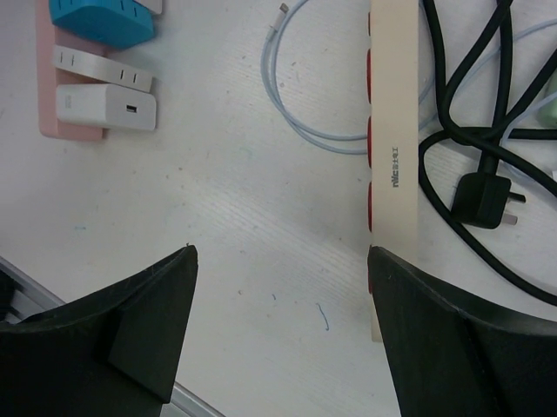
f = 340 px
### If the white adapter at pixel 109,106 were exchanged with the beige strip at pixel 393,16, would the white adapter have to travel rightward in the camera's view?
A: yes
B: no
A

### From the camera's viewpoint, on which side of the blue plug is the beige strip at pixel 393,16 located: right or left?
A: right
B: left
A

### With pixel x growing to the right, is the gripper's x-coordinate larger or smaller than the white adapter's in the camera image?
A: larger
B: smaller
A

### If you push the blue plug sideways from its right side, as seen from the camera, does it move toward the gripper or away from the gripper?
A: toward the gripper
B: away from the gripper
B

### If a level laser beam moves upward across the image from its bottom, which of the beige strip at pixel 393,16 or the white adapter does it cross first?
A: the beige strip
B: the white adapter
B

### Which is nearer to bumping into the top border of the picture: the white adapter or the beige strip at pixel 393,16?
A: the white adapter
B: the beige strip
B

